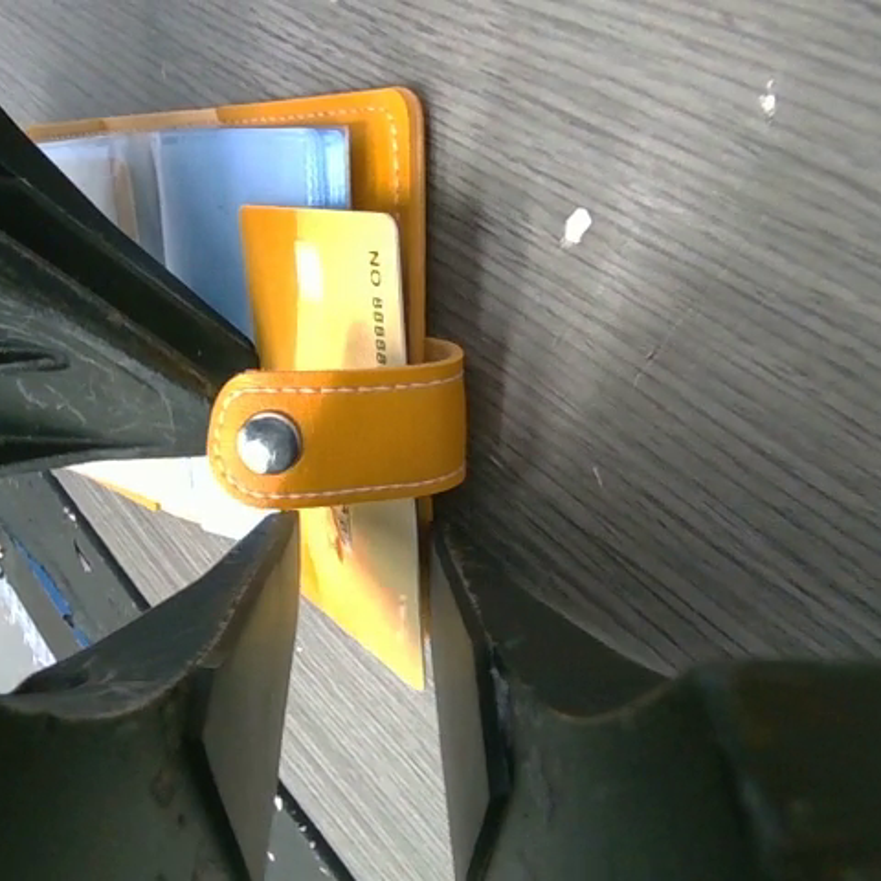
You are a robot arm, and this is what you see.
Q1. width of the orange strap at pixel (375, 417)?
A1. 2 centimeters

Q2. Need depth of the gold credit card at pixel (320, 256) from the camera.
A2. 13 centimeters

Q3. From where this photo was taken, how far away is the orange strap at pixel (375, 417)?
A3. 12 centimeters

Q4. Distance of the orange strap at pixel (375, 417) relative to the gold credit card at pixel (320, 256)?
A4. 3 centimeters

